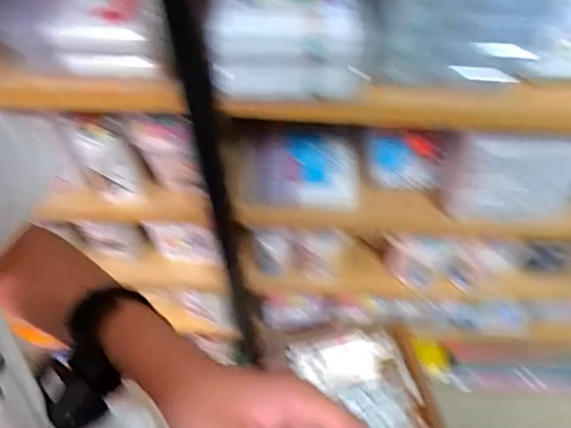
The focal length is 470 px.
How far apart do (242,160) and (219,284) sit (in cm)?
28.1

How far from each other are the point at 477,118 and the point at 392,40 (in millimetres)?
138

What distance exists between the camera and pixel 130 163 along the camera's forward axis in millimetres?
618

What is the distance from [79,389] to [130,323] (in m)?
0.052

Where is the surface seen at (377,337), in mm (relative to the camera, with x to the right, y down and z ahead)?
(181, 241, 931)

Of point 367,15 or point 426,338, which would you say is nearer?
point 367,15

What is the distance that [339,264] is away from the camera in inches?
33.21

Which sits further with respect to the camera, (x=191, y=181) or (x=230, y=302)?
(x=230, y=302)

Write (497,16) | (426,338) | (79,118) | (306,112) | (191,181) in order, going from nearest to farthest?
(497,16)
(306,112)
(79,118)
(191,181)
(426,338)

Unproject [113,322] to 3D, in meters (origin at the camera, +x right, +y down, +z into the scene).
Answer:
(-0.114, 0.072, 0.325)

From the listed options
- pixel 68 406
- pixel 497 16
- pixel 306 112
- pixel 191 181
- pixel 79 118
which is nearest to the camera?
pixel 68 406

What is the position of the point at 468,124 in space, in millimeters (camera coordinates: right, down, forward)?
(211, -103, 527)

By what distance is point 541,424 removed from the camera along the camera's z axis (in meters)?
1.134

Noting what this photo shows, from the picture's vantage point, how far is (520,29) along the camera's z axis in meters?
0.441

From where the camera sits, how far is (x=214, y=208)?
0.682 metres

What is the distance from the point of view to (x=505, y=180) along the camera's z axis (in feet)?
2.000

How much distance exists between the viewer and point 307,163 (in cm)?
69.1

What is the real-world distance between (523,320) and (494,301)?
8.8 cm

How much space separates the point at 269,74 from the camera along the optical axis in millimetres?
451

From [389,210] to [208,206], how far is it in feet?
0.876

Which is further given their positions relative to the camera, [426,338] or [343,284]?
[426,338]

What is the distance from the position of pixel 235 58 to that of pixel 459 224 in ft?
1.405

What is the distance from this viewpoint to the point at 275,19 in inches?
16.69
